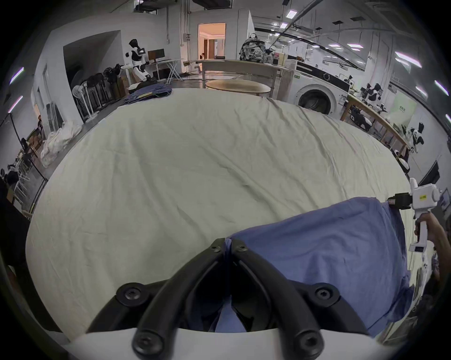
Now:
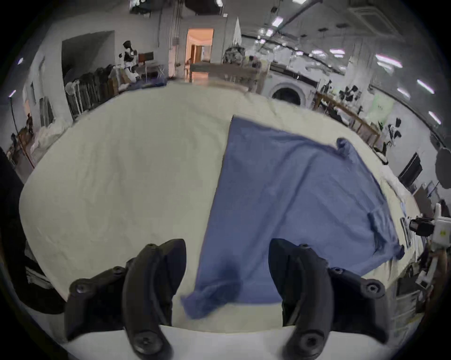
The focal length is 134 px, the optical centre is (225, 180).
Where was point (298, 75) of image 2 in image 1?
[328, 76]
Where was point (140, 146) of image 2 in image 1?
[126, 254]
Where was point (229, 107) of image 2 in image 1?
[260, 139]
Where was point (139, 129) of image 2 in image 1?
[122, 205]
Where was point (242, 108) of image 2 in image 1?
[279, 141]
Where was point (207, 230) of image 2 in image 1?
out of view
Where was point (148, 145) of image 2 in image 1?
[136, 254]
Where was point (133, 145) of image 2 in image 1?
[116, 246]
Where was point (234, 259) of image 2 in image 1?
out of view
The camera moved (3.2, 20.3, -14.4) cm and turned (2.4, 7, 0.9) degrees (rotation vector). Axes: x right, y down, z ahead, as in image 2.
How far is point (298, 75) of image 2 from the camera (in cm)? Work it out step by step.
Same point in image 1: (328, 76)
Lens distortion: too large to triangulate
Depth ≈ 96.6 cm
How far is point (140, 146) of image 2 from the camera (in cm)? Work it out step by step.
Same point in image 1: (126, 254)
Lens distortion: too large to triangulate
Depth ≈ 26.9 cm
